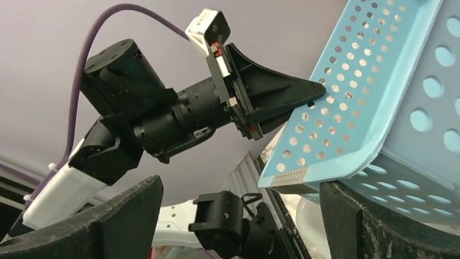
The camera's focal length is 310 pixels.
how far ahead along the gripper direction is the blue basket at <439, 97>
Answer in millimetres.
17

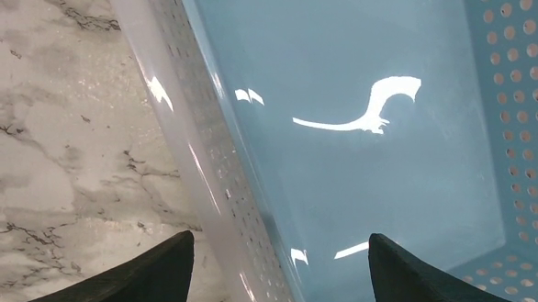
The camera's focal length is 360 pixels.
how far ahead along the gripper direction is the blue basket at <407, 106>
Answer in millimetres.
158

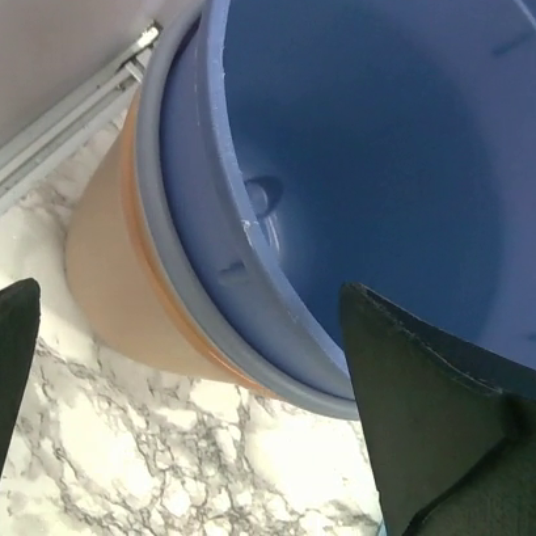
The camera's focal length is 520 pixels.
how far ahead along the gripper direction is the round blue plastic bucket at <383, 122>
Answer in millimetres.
202

